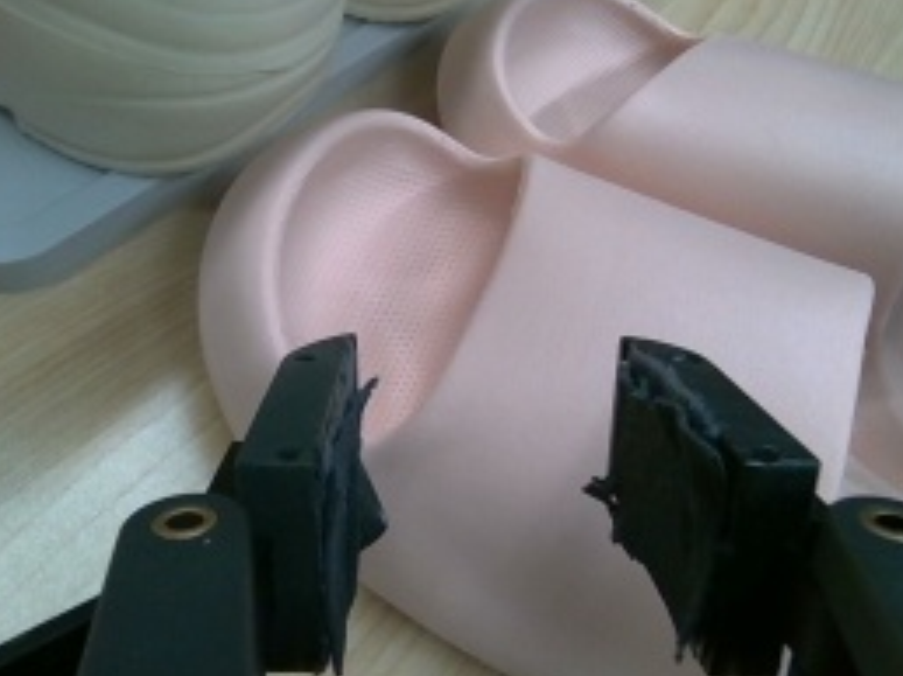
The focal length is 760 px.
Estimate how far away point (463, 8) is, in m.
0.257
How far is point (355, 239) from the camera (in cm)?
17.7
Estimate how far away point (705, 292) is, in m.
0.146
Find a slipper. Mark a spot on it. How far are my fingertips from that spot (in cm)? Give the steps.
Where the fingertips would meet: at (481, 432), depth ≈ 11.2 cm
Slipper: at (467, 341), depth ≈ 14.5 cm
Forward = object depth − fingertip depth = 14.5 − 11.2 = 3.3 cm
Right of the fingertips ≈ 0.0 cm
Down from the fingertips ≈ -1.5 cm
Distance = √(forward² + right² + down²) = √(3.3² + 0.0² + (-1.5)²) = 3.6 cm
